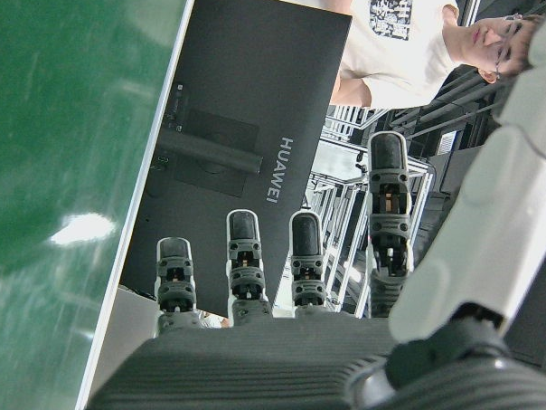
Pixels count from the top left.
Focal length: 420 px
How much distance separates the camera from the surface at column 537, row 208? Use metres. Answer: Its depth is about 0.071 metres.
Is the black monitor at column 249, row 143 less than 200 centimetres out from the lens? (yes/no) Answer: Yes
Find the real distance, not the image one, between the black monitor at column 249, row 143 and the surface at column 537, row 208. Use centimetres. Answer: They're about 64.3 centimetres apart.
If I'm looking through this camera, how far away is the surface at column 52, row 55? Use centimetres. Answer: It's roughly 12.6 centimetres from the lens.
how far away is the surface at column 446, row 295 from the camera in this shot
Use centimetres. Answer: About 7.4 centimetres from the camera.
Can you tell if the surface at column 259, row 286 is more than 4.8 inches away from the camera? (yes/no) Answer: Yes
